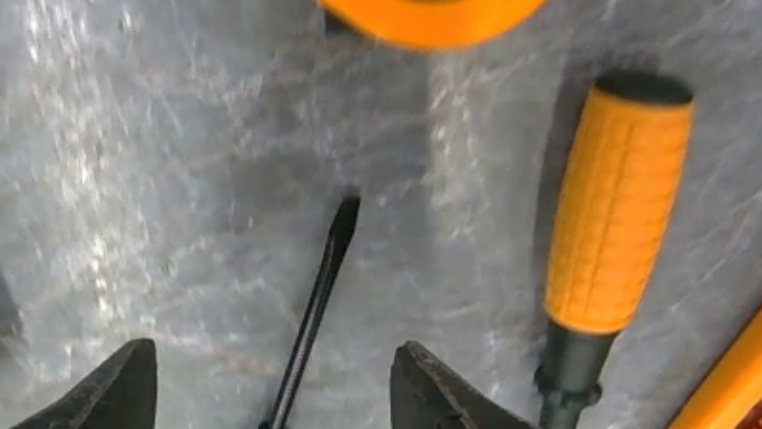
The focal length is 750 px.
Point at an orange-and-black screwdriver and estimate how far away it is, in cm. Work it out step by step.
Position in the image: (627, 158)
Opposite edges: (554, 240), (652, 268)
Apparent size = sqrt((652 - 554)^2 + (268 - 240)^2) = 102 px
Actual size ≈ 2.1 cm
Depth = focal length * actual size / apparent size = 750 * 2.1 / 102 = 15.4 cm
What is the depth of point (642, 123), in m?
0.144
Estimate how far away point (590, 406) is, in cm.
19.8
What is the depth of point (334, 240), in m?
0.178
